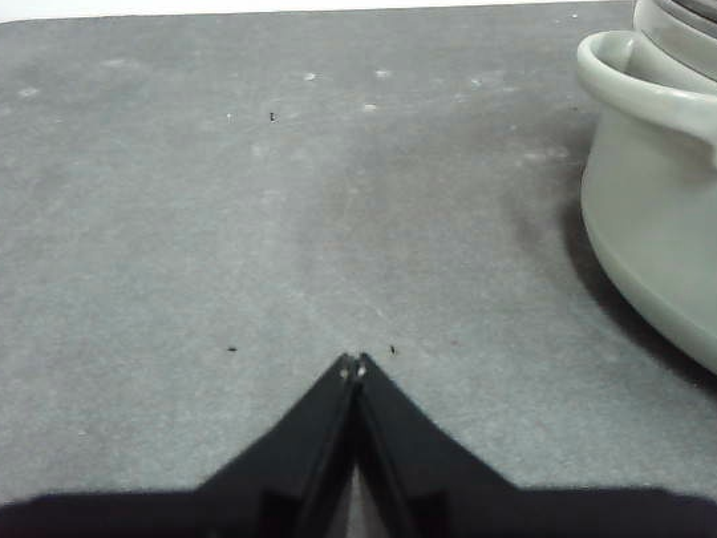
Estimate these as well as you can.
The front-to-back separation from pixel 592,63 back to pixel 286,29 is 16.7 inches.
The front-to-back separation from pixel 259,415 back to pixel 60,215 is 4.5 inches.
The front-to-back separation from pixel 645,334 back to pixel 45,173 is 4.7 inches.
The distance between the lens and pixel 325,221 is 13.8 inches.
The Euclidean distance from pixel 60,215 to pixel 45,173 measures 2.3 inches.
